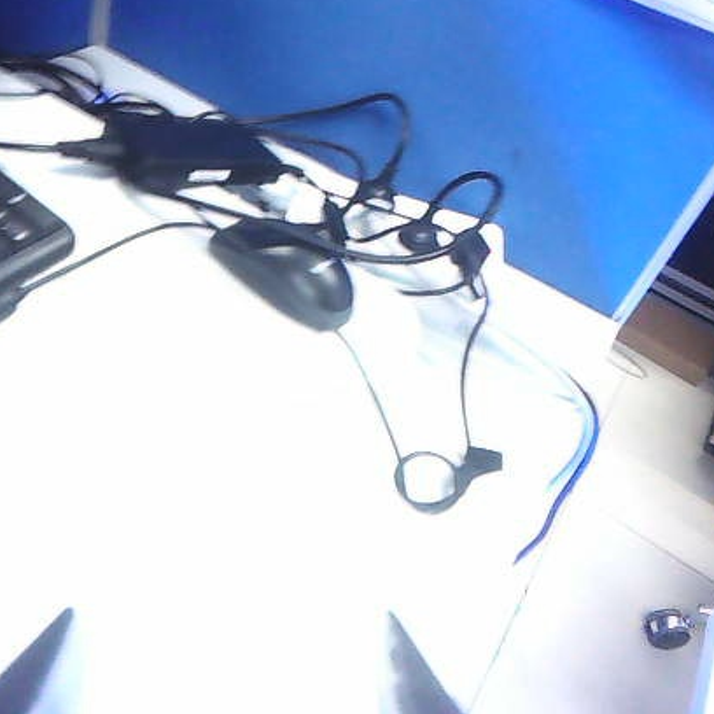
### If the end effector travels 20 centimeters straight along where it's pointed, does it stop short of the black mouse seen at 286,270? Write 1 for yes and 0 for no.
1

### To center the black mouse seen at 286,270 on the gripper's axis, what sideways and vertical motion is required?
0.7 centimeters to the left / 14.7 centimeters down

